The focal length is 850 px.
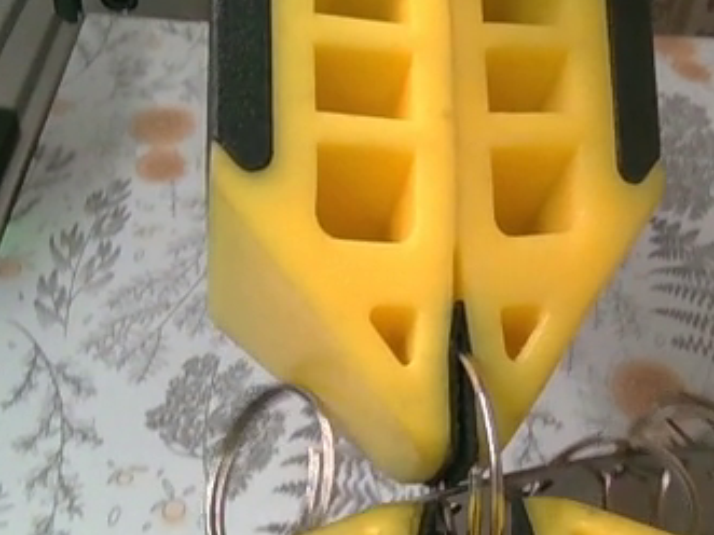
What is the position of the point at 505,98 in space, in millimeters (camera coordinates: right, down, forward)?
(18, -20, 99)

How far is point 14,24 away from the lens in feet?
1.999

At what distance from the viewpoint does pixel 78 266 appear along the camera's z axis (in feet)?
1.470

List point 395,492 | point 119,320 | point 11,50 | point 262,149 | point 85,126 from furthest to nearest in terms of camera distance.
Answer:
point 11,50 > point 85,126 > point 119,320 > point 395,492 > point 262,149

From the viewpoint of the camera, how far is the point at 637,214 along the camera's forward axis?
94 millimetres

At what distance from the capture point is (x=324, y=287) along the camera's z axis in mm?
87

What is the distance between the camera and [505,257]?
9.1cm

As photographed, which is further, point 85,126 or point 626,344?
point 85,126

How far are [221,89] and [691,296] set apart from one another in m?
0.416

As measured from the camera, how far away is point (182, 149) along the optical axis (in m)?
0.520

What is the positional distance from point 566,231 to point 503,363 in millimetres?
18

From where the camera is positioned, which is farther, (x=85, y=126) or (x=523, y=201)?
(x=85, y=126)

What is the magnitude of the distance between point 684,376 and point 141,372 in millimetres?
262

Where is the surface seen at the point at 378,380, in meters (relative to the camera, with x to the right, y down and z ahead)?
(0.002, 0.011, 0.087)

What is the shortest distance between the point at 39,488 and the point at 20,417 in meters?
0.037

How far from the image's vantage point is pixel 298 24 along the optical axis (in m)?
0.090

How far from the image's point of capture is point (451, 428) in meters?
0.089

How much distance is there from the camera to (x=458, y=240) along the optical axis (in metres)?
0.090

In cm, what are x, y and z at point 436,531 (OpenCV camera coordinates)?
(0.8, 2.7, 8.9)

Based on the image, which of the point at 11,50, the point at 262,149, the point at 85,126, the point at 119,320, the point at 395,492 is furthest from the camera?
the point at 11,50

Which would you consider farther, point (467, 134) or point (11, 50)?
point (11, 50)

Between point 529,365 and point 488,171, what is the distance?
0.071 feet

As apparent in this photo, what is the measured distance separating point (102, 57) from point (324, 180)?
538 mm
